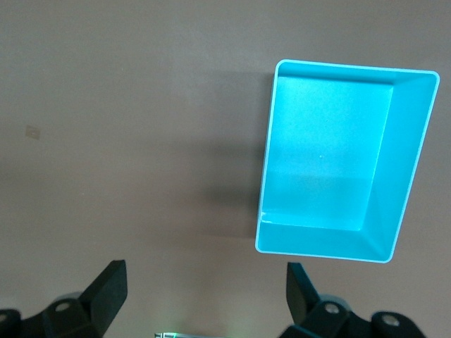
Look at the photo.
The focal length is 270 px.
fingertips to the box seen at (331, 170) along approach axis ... 37 cm.
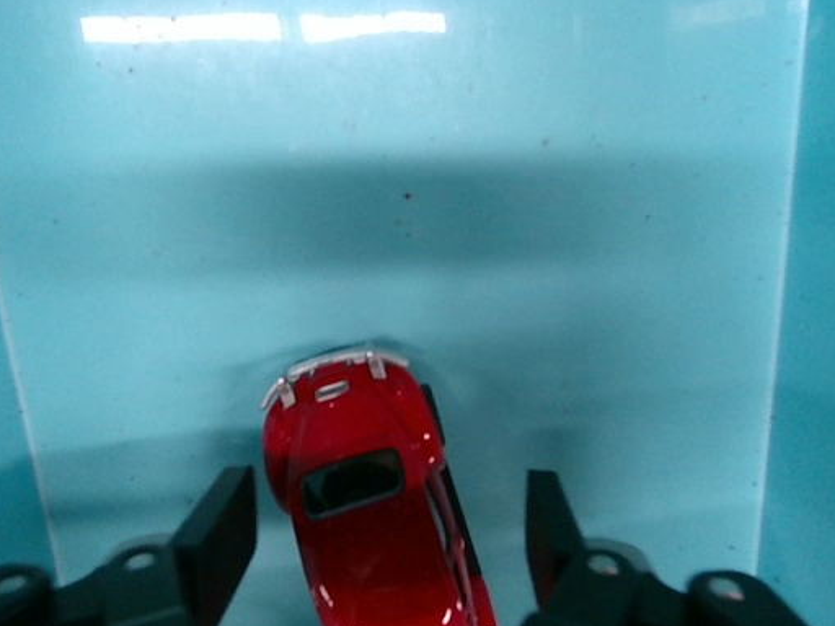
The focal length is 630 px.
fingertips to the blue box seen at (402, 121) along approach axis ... 1 cm.
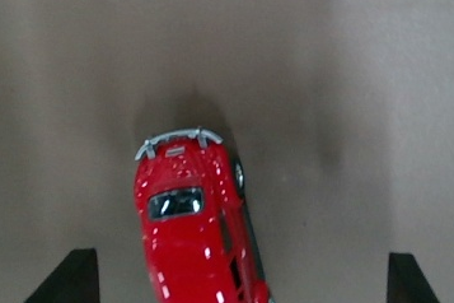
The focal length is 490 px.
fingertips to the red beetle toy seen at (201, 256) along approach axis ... 3 cm.
